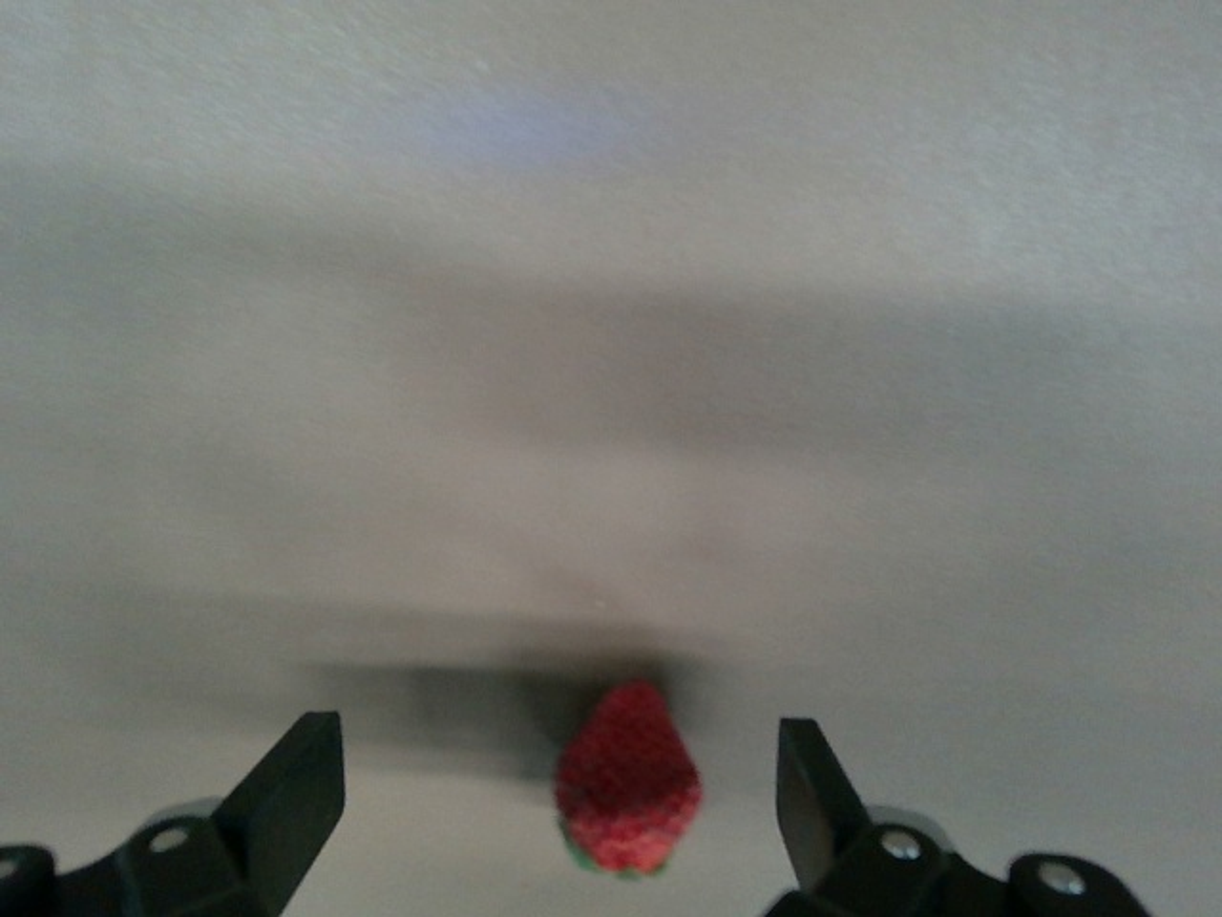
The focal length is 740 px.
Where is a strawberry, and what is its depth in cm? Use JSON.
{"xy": [625, 774], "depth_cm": 14.9}
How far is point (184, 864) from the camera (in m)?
0.098
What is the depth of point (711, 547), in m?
0.156
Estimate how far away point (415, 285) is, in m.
0.136
